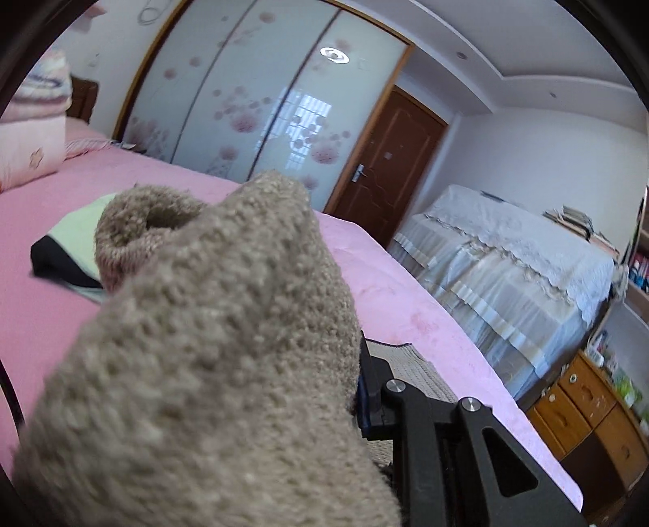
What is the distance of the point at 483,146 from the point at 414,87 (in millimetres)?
1036

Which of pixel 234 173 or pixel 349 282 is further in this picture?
pixel 234 173

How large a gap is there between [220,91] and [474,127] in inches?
97.40

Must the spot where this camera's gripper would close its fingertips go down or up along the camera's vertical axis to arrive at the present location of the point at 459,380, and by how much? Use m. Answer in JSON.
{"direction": "down", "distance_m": 0.187}

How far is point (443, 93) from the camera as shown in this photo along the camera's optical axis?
1961 mm

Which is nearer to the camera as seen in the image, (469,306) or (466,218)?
(469,306)

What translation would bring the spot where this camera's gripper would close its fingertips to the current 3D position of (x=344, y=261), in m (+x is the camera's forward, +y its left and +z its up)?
(0.690, -0.068, 0.077)

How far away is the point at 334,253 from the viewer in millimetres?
853

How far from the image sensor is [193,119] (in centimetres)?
151.1

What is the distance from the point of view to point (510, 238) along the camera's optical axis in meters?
1.154

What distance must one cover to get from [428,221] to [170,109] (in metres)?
2.277

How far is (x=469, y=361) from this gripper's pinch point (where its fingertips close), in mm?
571

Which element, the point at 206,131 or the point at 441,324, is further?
the point at 206,131

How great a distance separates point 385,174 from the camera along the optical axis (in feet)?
8.731

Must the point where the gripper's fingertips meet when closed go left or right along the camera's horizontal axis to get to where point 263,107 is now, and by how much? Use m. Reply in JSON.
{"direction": "left", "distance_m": 0.471}

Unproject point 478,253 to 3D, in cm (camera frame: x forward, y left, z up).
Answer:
(124.3, -89.7, 11.6)

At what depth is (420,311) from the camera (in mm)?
685

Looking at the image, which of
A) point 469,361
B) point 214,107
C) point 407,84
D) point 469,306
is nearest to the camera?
point 469,361

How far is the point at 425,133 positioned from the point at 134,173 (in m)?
2.875

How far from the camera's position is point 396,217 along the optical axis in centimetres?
295.3

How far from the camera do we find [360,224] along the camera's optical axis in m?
2.921

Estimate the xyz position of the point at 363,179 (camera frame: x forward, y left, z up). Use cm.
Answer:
(264.9, -44.7, 106.7)

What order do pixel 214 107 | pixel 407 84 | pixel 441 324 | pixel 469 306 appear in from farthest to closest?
pixel 407 84 > pixel 214 107 > pixel 469 306 > pixel 441 324

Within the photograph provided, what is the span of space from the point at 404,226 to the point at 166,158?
208.6 centimetres

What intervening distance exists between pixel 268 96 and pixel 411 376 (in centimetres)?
203.3

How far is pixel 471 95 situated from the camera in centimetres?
166.5

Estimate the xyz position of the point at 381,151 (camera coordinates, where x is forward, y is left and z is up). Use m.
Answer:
(2.504, -0.650, 1.380)
